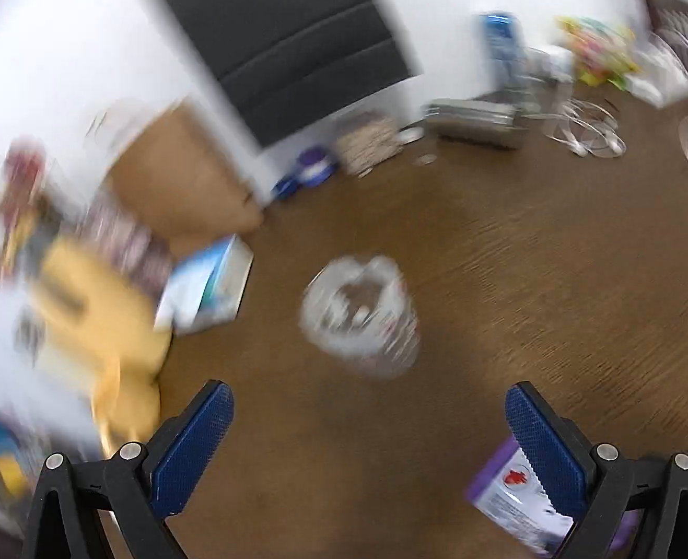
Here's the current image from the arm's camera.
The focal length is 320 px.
**Question:** please estimate depth for the surface at (438, 342)
I need it in centimeters. Number only.
**Answer:** 25.7

**Question:** please estimate depth for the surface at (266, 476)
I need it in centimeters. Number only.
**Answer:** 24.5

**Question:** please estimate depth for the surface at (152, 358)
I need it in centimeters. Number only.
**Answer:** 41.3

**Question:** please estimate depth for the surface at (558, 235)
I need it in centimeters. Number only.
**Answer:** 26.0

**Question:** please estimate depth for the surface at (446, 291)
I need it in centimeters. Number only.
**Answer:** 28.5

